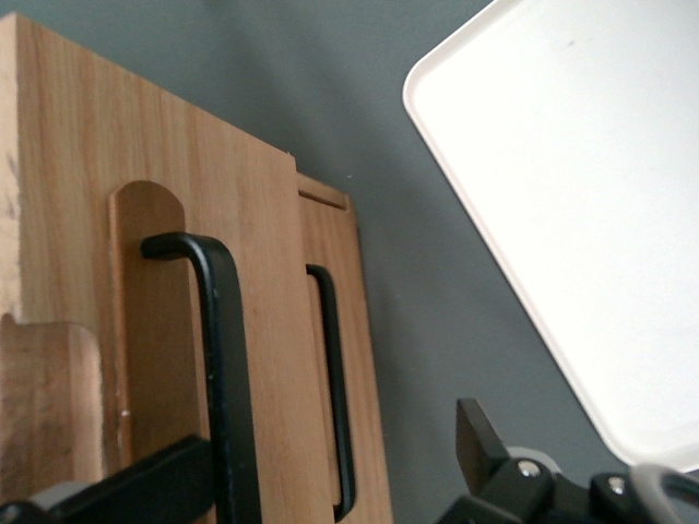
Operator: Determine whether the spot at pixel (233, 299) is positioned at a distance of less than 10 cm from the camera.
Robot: No
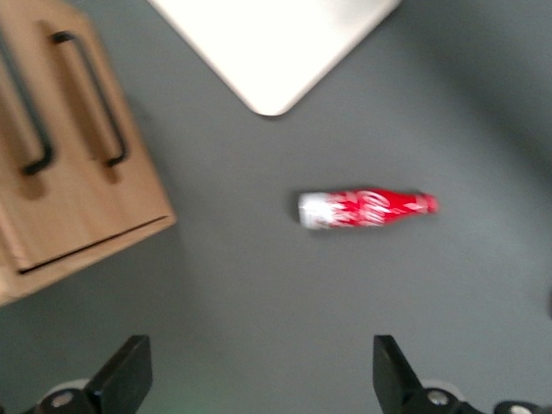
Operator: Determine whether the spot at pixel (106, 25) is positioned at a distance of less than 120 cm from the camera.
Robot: Yes
